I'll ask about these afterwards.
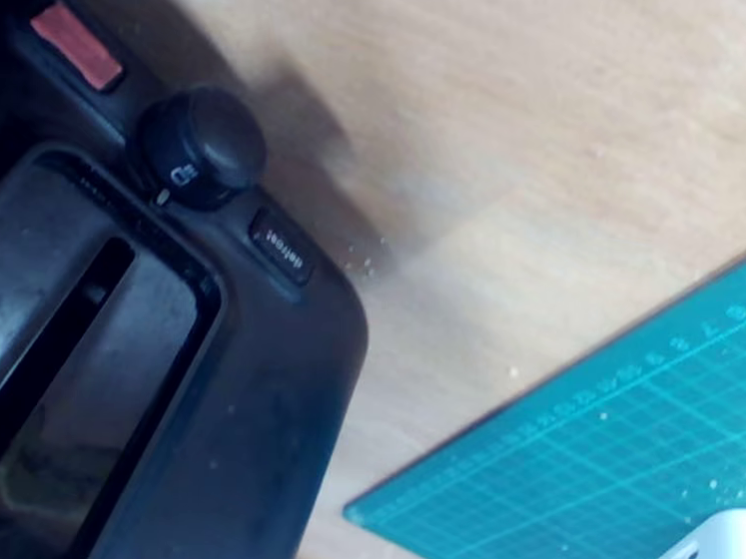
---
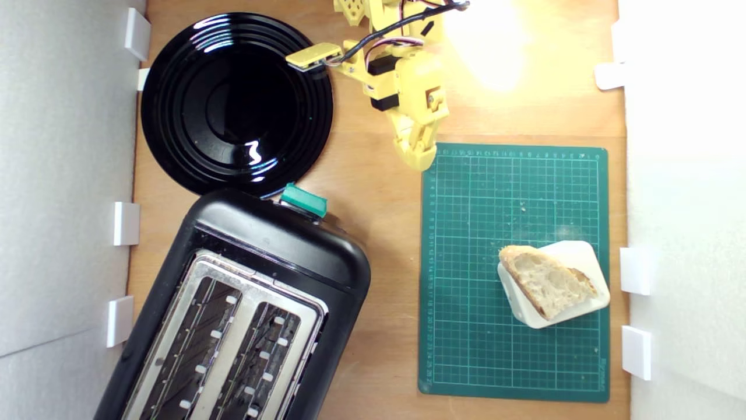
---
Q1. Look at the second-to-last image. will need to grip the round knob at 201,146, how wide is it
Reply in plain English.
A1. A gripper closing on the round knob at 201,146 needs an opening of about 41 mm.

